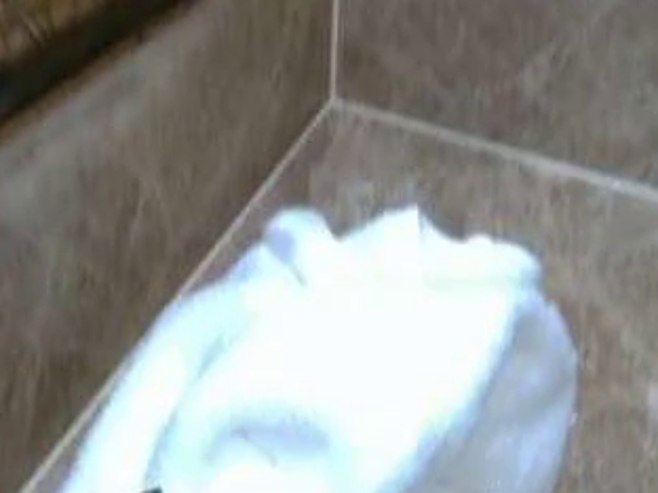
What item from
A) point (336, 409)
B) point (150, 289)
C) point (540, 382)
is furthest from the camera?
point (150, 289)

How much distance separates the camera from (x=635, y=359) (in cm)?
40.2

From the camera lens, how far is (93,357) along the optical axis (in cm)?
34.0

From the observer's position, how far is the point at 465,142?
0.56 metres

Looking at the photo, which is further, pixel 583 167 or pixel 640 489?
pixel 583 167

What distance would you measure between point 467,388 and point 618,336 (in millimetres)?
219

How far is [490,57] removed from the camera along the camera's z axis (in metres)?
0.53

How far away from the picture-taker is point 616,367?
395 mm

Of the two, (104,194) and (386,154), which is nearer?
(104,194)

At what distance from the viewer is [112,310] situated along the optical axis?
13.74 inches

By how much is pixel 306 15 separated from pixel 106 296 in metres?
0.24

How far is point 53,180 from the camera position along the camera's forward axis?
0.965 feet

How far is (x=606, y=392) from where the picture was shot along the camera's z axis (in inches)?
15.05

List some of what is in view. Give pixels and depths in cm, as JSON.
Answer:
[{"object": "towel", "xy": [346, 384], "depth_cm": 22.8}]

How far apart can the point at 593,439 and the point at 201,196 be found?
0.785ft

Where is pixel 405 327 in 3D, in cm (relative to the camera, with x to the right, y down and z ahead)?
(2.6, 2.1, 23.9)

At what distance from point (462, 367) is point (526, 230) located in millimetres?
266

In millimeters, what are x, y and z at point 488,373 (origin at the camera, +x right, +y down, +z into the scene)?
(54, 33, 237)
